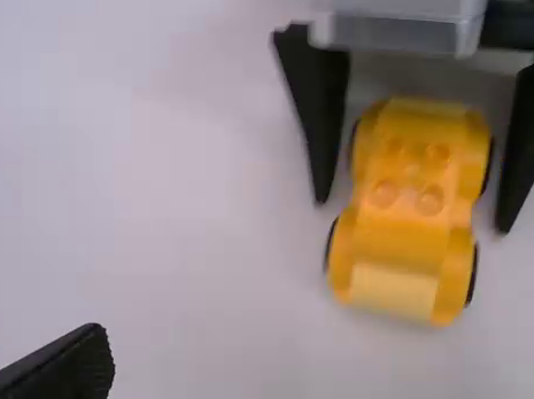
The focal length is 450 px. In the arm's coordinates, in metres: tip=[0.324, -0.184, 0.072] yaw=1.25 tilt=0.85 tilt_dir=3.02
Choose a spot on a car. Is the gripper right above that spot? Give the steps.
Car: at (401, 248)
Where the gripper would land: (382, 351)
Offset right in the picture ≈ 0.014 m
Offset up in the picture ≈ 0.035 m
Picture right, in the arm's axes = (cos(yaw), sin(yaw)) = (cos(1.25), sin(1.25)) = (0.315, 0.949)
Picture up, in the arm's axes = (-sin(yaw), cos(yaw)) = (-0.949, 0.315)
Move = offset right × picture right + offset up × picture up = 0.014 × (0.315, 0.949) + 0.035 × (-0.949, 0.315) = (-0.029, 0.024) m
Target = tip + move = (0.324, -0.184) + (-0.029, 0.024) = (0.295, -0.160) m
Length of the move = √((-0.029)² + 0.024²) = 0.038 m
Lined up (within 0.02 m)? 0.038 ≥ 0.02, so no
